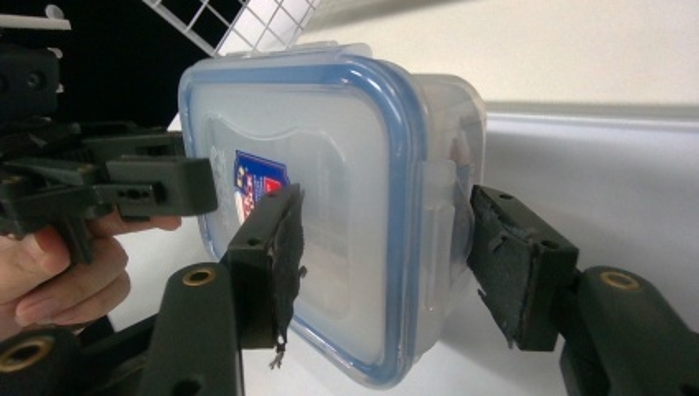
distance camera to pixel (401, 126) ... 67 millimetres
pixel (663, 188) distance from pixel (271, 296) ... 150 millimetres
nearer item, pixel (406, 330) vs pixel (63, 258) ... pixel (406, 330)
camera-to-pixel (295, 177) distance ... 99 millimetres
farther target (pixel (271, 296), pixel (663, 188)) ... pixel (663, 188)
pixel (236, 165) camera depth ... 137 millimetres
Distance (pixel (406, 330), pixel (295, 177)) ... 49 millimetres
